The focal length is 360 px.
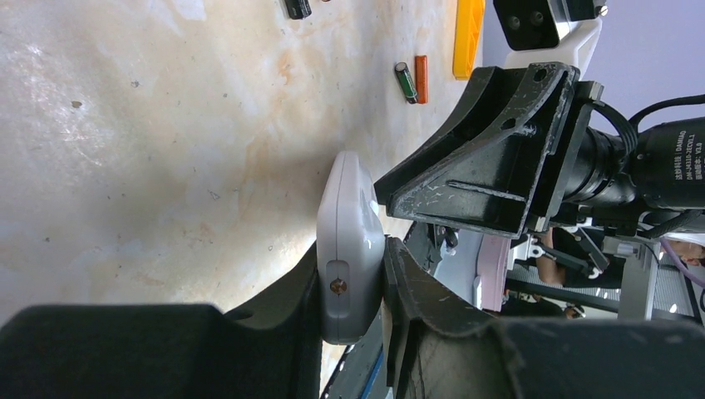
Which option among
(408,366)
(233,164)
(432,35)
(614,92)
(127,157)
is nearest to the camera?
(408,366)

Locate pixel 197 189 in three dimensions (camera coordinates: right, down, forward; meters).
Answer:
(-0.062, -0.004, 0.137)

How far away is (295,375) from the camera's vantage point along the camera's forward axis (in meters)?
0.06

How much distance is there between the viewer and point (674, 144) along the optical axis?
0.21 metres

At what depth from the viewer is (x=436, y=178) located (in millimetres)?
194

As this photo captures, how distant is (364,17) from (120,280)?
205 mm

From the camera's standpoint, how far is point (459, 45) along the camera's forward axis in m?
0.44

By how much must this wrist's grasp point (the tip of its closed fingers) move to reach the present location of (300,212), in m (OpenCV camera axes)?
(-0.032, -0.012, 0.051)

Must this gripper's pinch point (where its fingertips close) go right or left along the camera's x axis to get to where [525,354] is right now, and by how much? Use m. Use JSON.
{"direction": "right", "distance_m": 0.018}

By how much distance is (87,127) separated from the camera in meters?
0.10

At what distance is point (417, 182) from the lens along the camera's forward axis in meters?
0.19

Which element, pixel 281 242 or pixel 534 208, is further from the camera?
pixel 534 208

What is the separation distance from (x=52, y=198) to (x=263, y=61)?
97 millimetres

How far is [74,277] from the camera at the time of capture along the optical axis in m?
0.10

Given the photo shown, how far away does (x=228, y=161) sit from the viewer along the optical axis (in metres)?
0.15

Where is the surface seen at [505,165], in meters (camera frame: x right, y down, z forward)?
(0.086, -0.020, 0.210)

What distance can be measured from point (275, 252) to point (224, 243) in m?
0.04

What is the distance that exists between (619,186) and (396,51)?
19.3 cm

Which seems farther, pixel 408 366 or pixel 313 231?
pixel 313 231

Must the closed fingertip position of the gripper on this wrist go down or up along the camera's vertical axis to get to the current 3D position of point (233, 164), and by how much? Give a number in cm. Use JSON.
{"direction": "up", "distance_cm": 3.4}

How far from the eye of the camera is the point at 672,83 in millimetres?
558

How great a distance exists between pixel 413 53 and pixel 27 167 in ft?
0.96

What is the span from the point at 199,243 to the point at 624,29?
0.68 m

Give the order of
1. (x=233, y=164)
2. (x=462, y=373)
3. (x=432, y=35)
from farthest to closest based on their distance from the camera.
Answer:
(x=432, y=35) > (x=233, y=164) > (x=462, y=373)

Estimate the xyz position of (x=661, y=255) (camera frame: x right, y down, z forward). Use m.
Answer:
(0.743, 0.138, 0.871)

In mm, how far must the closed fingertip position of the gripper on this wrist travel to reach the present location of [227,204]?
58
